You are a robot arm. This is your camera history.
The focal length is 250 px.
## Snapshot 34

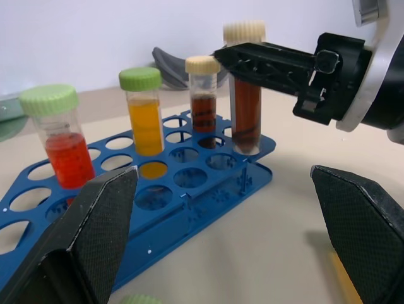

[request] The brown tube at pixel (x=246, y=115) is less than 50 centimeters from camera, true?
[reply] Yep
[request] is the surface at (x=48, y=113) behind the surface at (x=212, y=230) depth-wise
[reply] Nope
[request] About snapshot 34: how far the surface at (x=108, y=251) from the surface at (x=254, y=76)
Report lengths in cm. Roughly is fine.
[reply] 15
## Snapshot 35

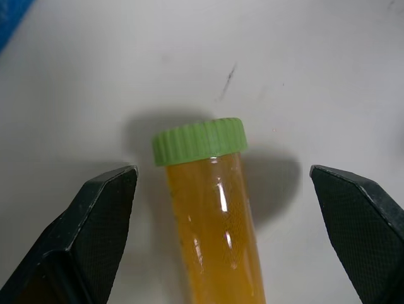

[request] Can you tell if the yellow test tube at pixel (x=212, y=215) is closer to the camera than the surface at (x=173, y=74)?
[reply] Yep
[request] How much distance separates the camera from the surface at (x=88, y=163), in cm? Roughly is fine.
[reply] 11
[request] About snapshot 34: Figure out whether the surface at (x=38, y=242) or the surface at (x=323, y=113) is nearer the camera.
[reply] surface at (x=38, y=242)
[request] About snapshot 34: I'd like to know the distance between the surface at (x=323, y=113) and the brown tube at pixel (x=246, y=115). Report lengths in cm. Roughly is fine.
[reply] 6
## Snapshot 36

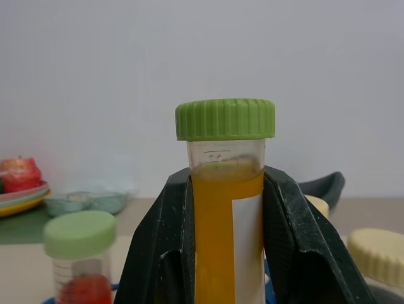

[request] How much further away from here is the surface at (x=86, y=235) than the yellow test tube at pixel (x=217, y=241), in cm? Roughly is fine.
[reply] 5
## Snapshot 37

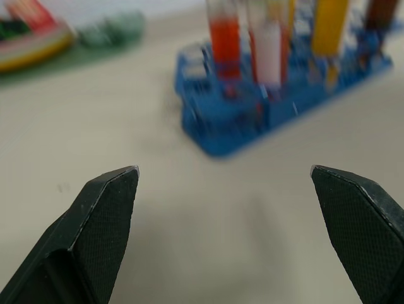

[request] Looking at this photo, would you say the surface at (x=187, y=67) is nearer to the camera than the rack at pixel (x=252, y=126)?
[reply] Nope
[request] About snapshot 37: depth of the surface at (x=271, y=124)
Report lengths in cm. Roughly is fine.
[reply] 22
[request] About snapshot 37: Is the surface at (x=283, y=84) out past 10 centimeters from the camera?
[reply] Yep
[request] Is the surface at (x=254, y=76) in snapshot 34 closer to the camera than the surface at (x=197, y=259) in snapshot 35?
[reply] Nope
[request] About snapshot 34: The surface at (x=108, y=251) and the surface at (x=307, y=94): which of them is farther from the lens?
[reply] surface at (x=307, y=94)
